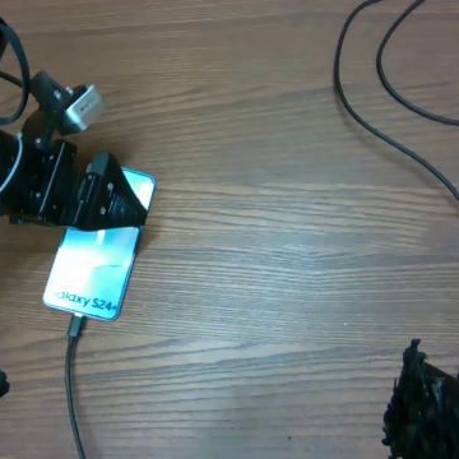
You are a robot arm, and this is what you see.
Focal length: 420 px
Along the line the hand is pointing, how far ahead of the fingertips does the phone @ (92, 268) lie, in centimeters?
30.0
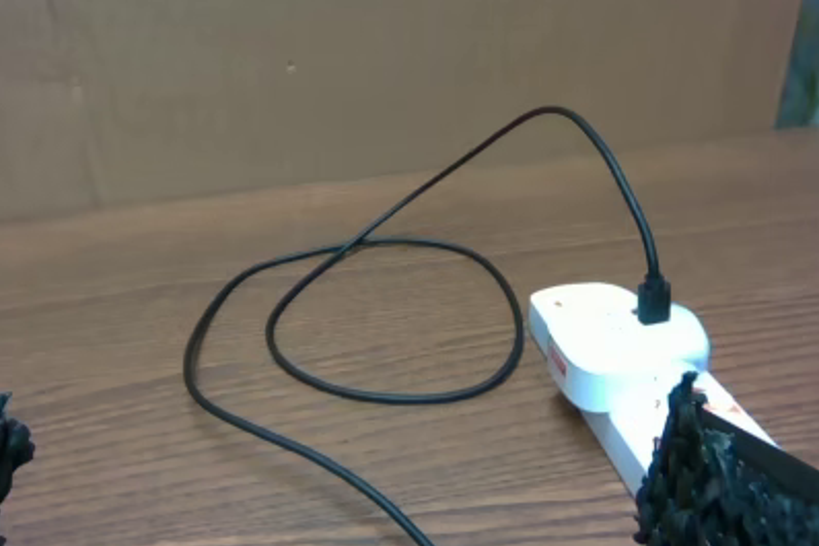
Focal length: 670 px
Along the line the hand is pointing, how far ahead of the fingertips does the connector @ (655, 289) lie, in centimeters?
18.8
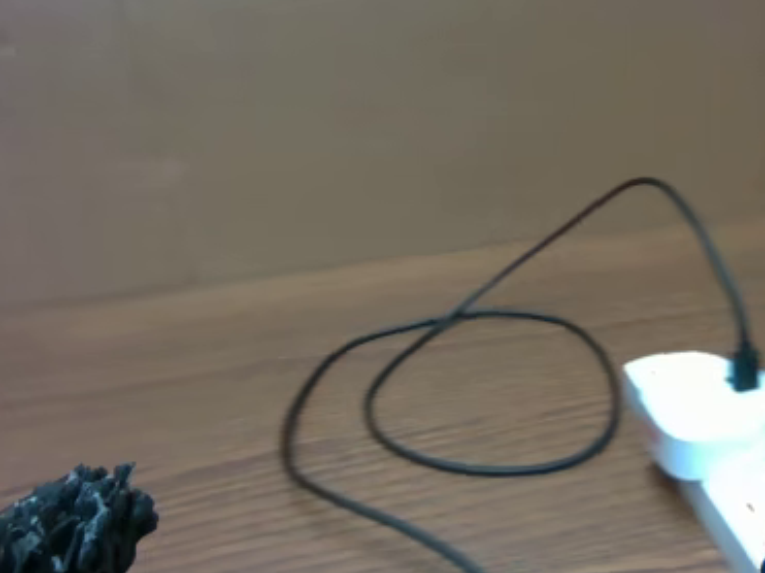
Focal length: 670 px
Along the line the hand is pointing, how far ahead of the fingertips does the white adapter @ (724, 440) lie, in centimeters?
17.1
